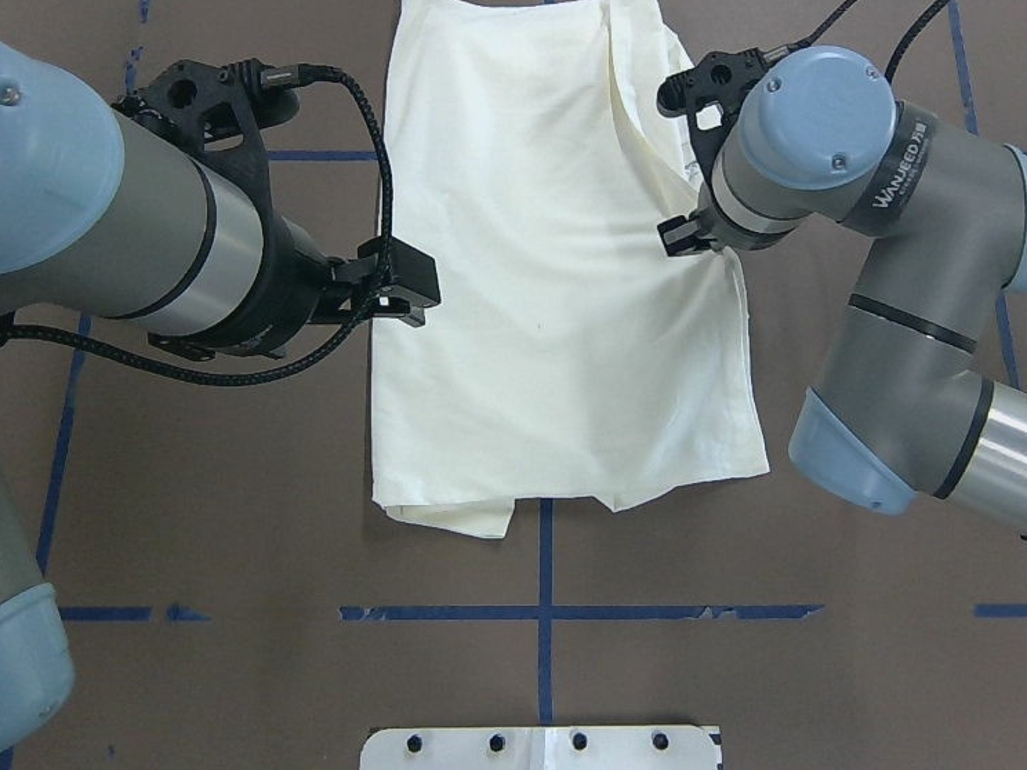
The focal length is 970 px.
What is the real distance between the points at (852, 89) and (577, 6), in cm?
48.1
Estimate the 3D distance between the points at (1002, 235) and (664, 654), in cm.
41.8
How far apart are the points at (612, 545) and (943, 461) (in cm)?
32.1
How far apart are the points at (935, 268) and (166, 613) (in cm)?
62.4
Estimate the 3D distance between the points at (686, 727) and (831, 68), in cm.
49.3
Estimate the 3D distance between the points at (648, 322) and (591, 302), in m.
0.052
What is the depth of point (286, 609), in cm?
75.7
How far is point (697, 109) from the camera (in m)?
0.684
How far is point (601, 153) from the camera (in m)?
0.888
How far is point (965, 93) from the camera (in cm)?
93.1
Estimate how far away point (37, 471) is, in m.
0.788
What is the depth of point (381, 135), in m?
0.884
